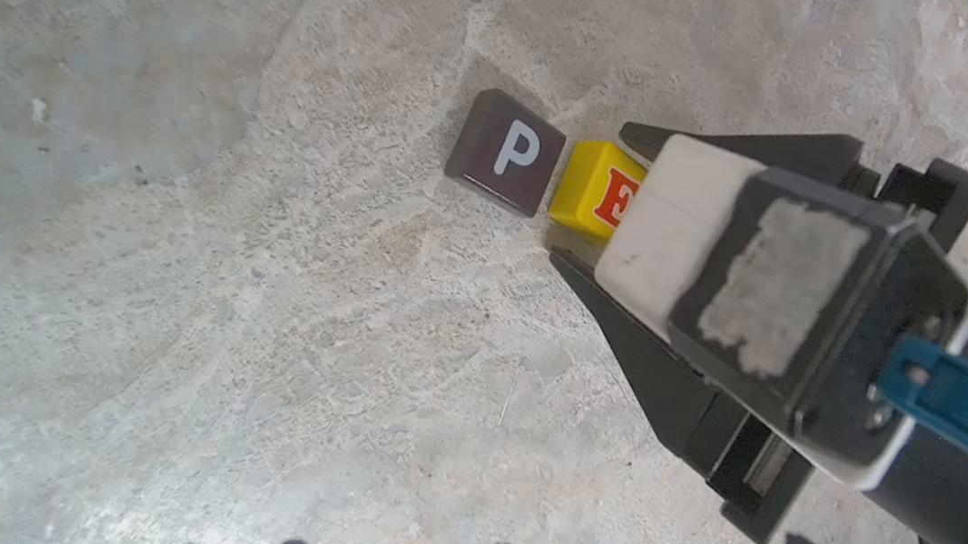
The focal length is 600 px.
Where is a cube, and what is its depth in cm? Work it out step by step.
Position in the image: (603, 176)
Edges: (582, 230), (616, 145)
Size in pixels = √((616 - 582)² + (230 - 145)²) = 92 px
Physical size ≈ 3.0 cm
Distance from the camera = focal length · physical size / size in pixels = 600 · 3.0 / 92 = 19.6 cm
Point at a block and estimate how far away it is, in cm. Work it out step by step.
Position in the image: (507, 150)
Edges: (463, 127), (552, 173)
Size in pixels = √((552 - 463)² + (173 - 127)²) = 100 px
Physical size ≈ 3.2 cm
Distance from the camera = focal length · physical size / size in pixels = 600 · 3.2 / 100 = 19.2 cm
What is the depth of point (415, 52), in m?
0.18
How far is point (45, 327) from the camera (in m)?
0.14
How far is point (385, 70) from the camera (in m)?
0.18
